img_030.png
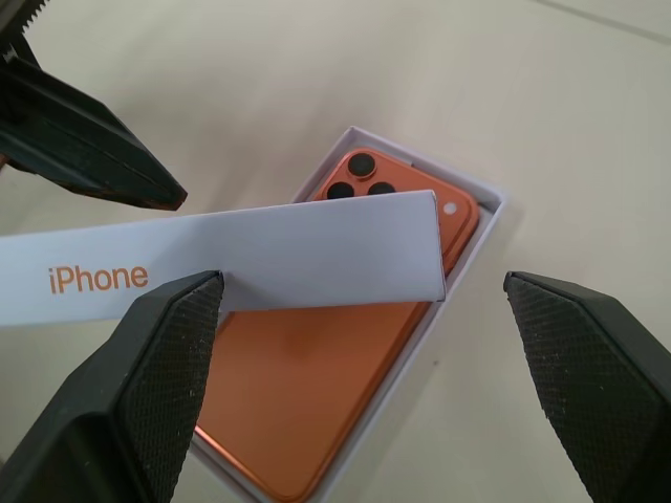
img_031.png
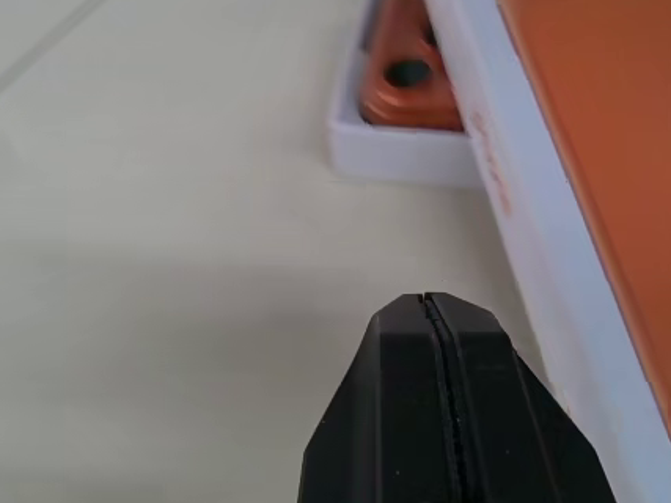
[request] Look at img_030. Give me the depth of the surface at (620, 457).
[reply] approx. 6.3 centimetres
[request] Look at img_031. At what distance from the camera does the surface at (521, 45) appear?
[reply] approx. 12.5 centimetres
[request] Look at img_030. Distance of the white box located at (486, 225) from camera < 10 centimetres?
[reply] no
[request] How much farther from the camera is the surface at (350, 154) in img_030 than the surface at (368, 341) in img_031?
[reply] 12.0 centimetres
